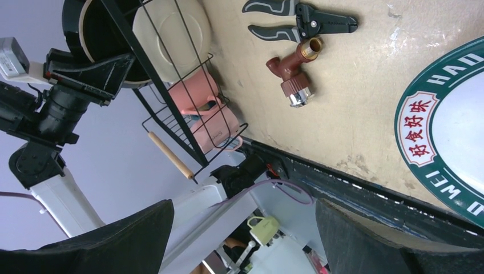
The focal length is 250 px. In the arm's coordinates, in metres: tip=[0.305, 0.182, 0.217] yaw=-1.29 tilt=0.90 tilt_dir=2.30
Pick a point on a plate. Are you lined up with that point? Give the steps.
Plate: at (172, 53)
Going straight down, the gripper lands at: (422, 40)
Gap right in the picture ≈ -0.297 m
Gap up in the picture ≈ -0.157 m
Picture right, in the arm's axes = (cos(yaw), sin(yaw)) = (cos(-1.29), sin(-1.29)) = (0.277, -0.961)
Picture up, in the arm's axes = (-sin(yaw), cos(yaw)) = (0.961, 0.277)
Move = gap right × picture right + gap up × picture up = -0.297 × (0.277, -0.961) + (-0.157) × (0.961, 0.277) = (-0.233, 0.242) m
New position = tip + move = (0.305, 0.182) + (-0.233, 0.242) = (0.072, 0.424) m
Length of the move = √((-0.233)² + 0.242²) = 0.336 m
Lined up (within 0.02 m)? 0.336 ≥ 0.02, so no
